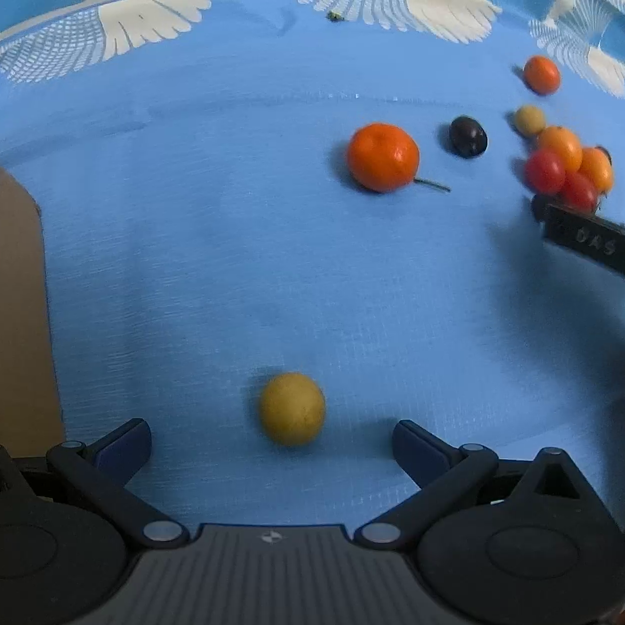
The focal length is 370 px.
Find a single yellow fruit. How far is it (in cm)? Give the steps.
Position in the image: (292, 408)
Edge pixels: (291, 372), (291, 446)
Apparent size = 446 − 372 = 74 px
Actual size ≈ 3.0 cm
Distance = focal length × actual size ÷ apparent size = 370 × 3.0 ÷ 74 = 15.0 cm
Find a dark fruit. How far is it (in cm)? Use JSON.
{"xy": [467, 137], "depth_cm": 18.3}
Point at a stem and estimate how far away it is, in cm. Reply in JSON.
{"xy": [432, 184], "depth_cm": 18.6}
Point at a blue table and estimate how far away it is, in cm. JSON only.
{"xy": [234, 249], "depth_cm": 17.6}
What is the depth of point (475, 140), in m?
0.182
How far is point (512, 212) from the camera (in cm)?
18.5
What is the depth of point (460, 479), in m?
0.076
